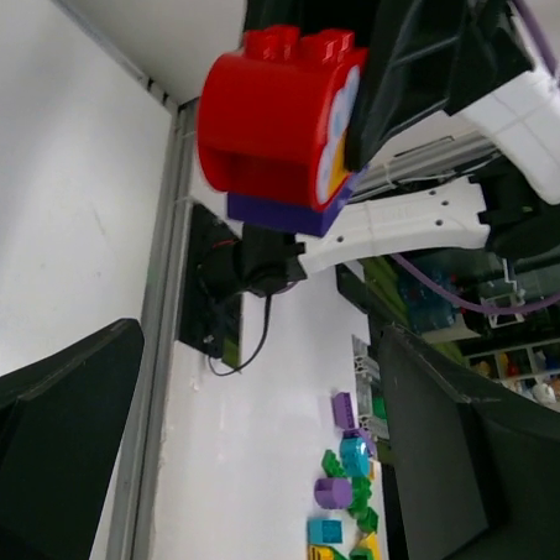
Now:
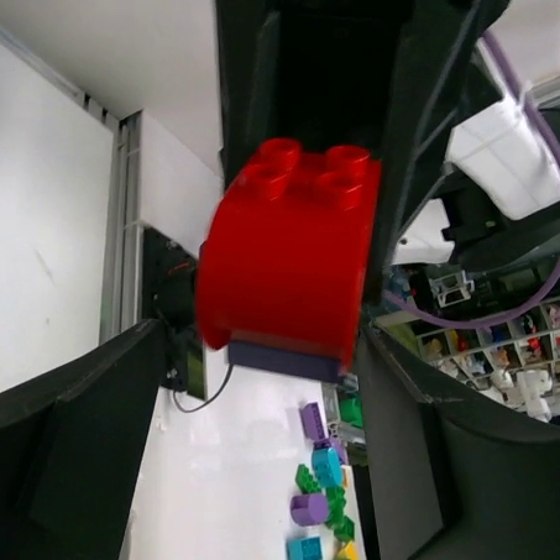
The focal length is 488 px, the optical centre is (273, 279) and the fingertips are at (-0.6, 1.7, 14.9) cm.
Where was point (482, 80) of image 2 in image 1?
[512, 47]
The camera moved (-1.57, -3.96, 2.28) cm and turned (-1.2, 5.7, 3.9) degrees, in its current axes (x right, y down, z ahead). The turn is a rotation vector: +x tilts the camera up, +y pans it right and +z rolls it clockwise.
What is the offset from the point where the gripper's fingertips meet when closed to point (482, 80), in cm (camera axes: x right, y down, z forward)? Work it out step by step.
In image 1: (512, 47)
Lens distortion: small
With the camera's turn undone = (512, 47) rotated by (1.2, -5.7, -3.9) degrees = (441, 30)
Disparity in y = 30 − 80 = -50 px
Pixels from centre = 30 − 279 = -249 px
Depth = (focal length × move down − pixels from centre × move ahead) ÷ disparity = (488 × (-3.96) − (-249) × 2.28) ÷ (-50) = (-1932.48 − (-567.72)) ÷ (-50) = -1364.76 ÷ (-50) = 27.3 cm
Right of the camera ≈ 11.8 cm
Down from the camera ≈ -11.2 cm
From the fingertips = (right, down, depth) − fingertips = (11.8, -11.2, 27.3) − (-0.6, 1.7, 14.9) = (12.4, -12.9, 12.4) cm
Between the fingers? no
